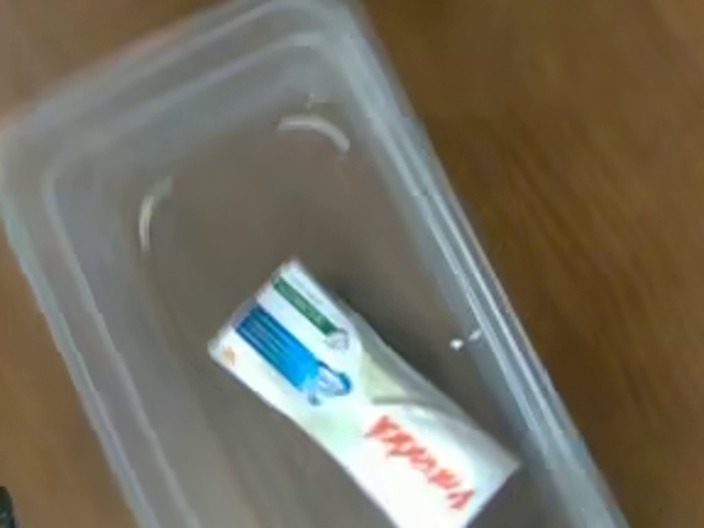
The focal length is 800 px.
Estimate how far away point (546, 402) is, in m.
0.338
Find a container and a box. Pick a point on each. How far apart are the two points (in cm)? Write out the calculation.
Container: pixel (33, 172), depth ≈ 35.1 cm
Box: pixel (363, 404), depth ≈ 30.3 cm
Gap in the image plane ≈ 17.2 cm
Depth gap = 35.1 - 30.3 = 4.8 cm
Distance = √(gap in the image plane² + depth gap²) = √(17.2² + 4.8²) = 17.9 cm
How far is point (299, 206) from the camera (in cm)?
34.7
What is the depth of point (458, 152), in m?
0.347
